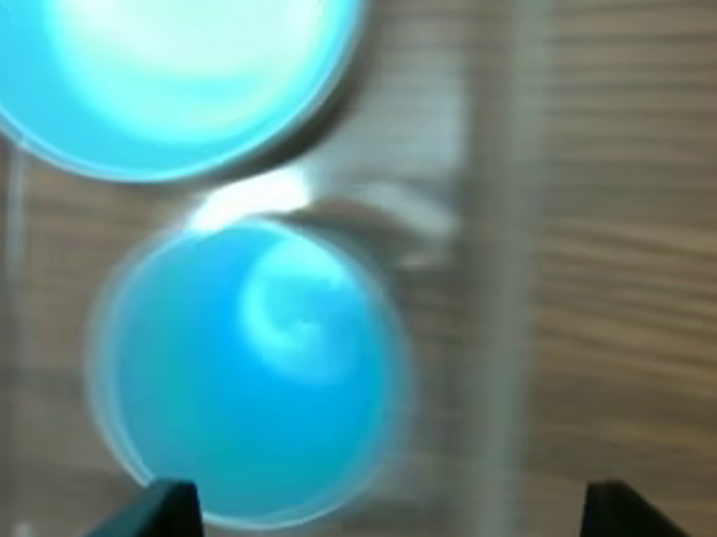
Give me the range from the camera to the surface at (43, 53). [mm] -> 252mm.
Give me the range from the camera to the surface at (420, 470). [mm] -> 285mm.
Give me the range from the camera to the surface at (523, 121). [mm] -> 273mm.
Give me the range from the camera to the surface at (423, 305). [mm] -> 281mm.
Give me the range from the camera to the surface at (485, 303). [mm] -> 279mm.
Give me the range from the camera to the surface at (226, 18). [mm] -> 261mm.
